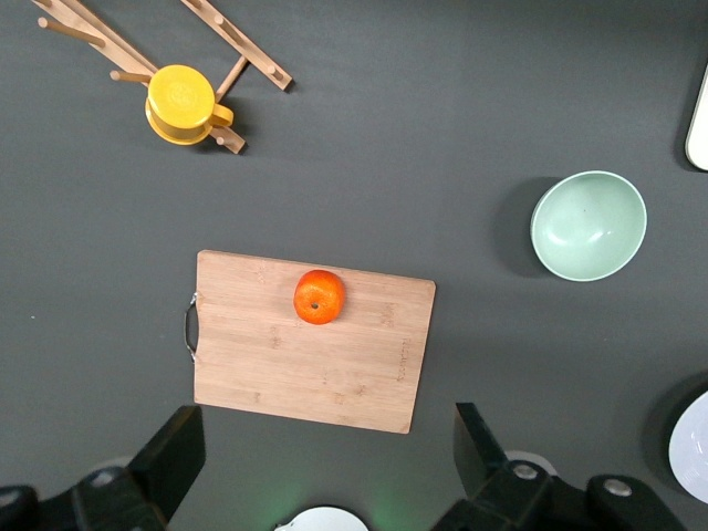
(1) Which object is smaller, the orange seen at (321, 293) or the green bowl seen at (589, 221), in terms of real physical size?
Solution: The orange.
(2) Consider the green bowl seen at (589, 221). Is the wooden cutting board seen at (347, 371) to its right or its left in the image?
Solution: Left.
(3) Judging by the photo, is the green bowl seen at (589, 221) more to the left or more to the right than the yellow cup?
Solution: Right.
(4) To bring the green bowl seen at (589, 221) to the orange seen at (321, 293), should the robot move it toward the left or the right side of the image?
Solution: Left.
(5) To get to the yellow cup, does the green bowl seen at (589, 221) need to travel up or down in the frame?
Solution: Up.
